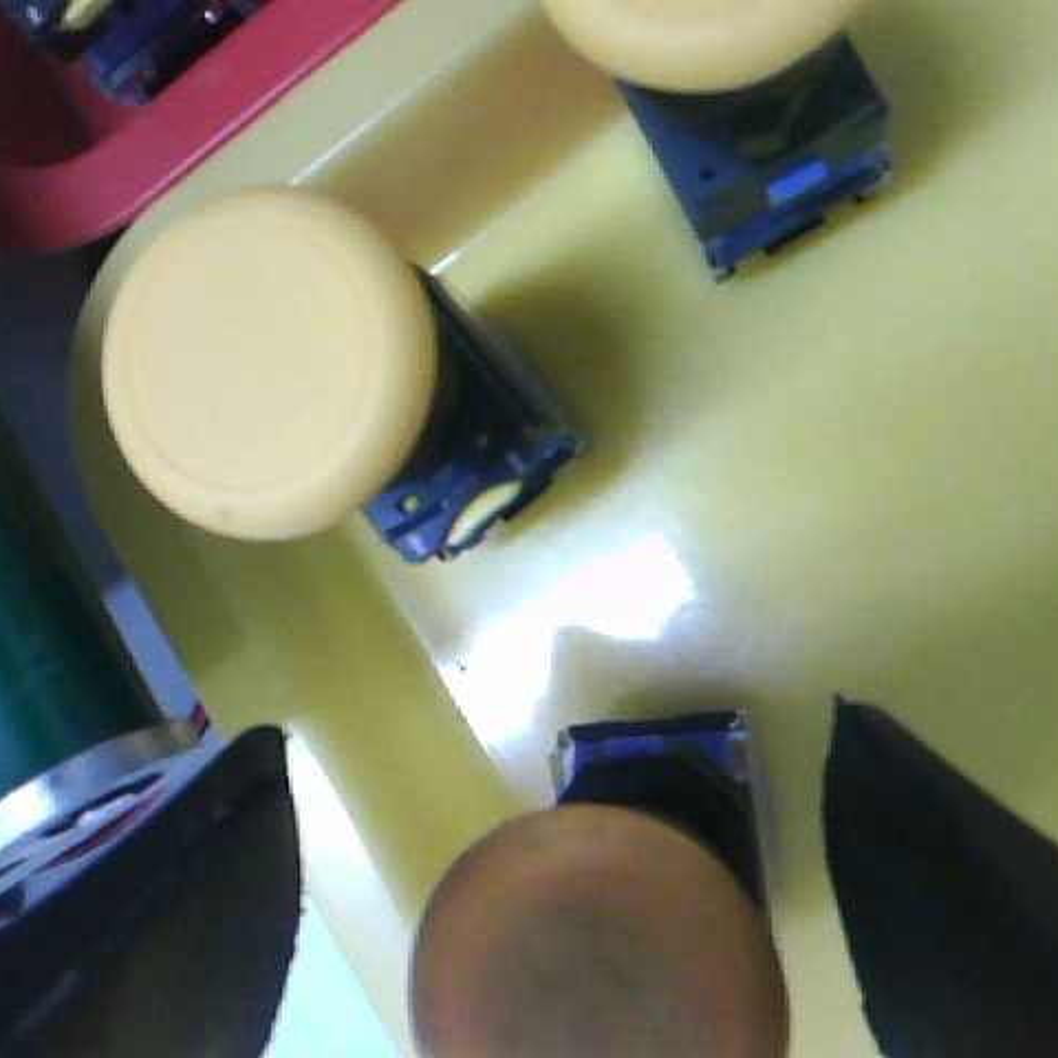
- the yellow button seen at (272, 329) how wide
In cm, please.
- around 3.7 cm
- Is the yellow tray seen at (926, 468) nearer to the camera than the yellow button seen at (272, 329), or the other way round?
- the yellow button
